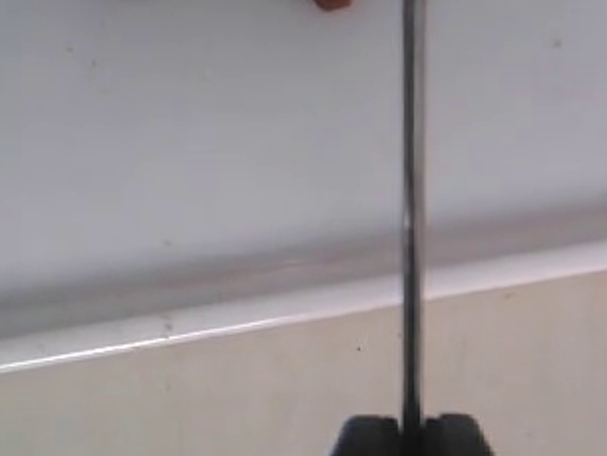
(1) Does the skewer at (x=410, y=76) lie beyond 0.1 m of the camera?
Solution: yes
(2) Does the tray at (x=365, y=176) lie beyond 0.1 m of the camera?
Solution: yes
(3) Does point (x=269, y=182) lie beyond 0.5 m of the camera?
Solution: no
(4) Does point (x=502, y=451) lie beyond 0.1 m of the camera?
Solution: yes
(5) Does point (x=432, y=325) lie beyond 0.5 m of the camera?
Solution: no
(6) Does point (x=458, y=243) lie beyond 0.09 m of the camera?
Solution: yes
